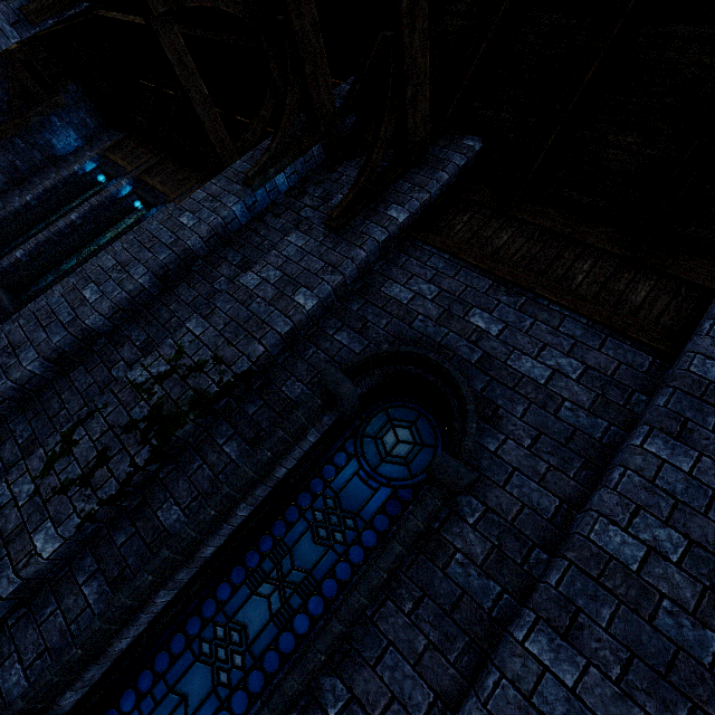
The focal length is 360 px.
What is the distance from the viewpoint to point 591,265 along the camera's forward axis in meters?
3.56

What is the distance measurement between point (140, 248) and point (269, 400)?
2.89 m

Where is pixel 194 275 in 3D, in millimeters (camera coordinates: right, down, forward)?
(-2089, -1055, 4594)

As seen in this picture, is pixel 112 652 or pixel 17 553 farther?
pixel 17 553

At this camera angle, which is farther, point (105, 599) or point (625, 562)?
point (105, 599)

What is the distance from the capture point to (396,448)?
3.47 metres

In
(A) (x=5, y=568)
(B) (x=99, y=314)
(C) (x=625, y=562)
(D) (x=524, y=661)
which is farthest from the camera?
(B) (x=99, y=314)

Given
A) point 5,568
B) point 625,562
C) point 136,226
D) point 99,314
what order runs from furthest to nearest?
point 136,226, point 99,314, point 5,568, point 625,562

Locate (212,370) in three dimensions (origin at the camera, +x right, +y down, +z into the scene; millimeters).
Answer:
(-1386, 123, 3426)

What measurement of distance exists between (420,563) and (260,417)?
185cm

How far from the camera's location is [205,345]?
3596mm

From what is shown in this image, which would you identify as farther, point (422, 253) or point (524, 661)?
point (422, 253)

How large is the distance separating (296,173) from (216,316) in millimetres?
2676

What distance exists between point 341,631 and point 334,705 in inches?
19.1

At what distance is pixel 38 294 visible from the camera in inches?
401

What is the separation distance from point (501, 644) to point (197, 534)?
226cm

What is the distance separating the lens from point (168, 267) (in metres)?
4.48

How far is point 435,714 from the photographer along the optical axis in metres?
2.18

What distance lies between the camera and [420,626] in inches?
94.7

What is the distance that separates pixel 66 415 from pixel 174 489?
173 centimetres

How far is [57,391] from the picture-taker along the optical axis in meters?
4.04

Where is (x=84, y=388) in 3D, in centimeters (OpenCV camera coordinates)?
(-305, 34, 399)

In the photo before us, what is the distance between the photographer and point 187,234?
4.58 m
